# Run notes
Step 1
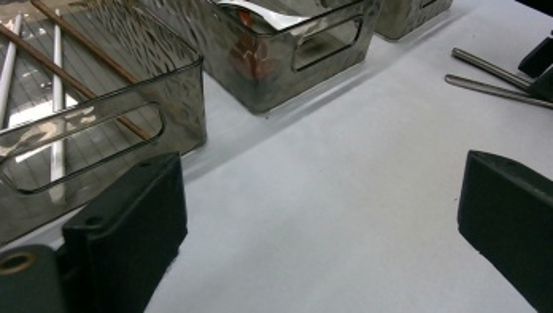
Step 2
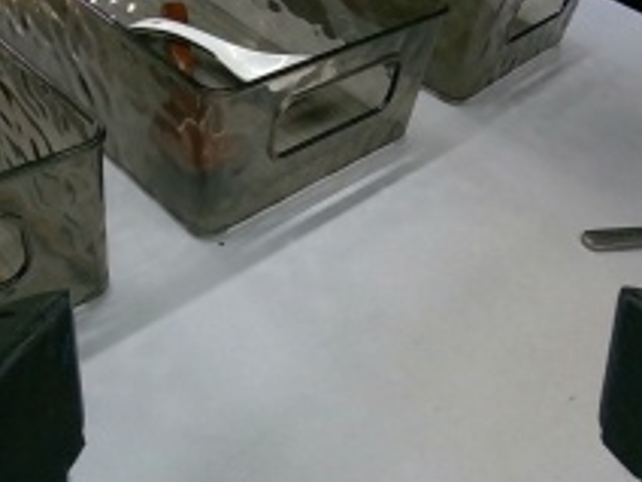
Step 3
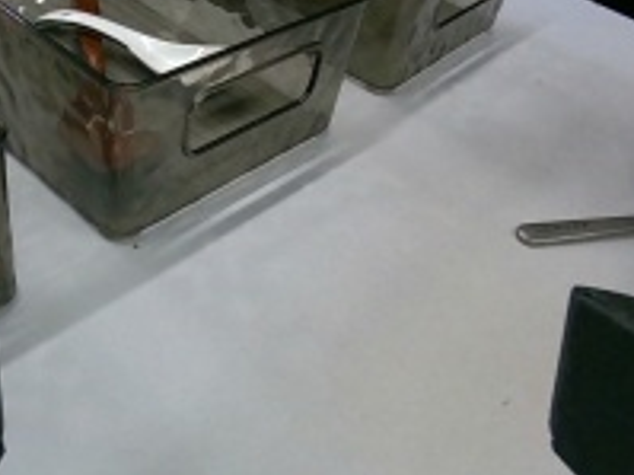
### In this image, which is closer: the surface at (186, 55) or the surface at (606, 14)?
The surface at (186, 55).

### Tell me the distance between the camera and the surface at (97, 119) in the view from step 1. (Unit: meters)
Approximately 0.188m.

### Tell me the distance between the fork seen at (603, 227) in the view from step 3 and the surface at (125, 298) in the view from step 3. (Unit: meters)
Approximately 0.239m.

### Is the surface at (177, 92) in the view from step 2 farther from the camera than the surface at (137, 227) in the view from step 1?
Yep.

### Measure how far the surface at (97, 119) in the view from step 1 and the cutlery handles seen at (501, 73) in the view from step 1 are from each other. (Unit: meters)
Approximately 0.380m.

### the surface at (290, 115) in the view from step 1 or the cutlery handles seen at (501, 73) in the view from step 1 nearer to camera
The surface at (290, 115) in the view from step 1.

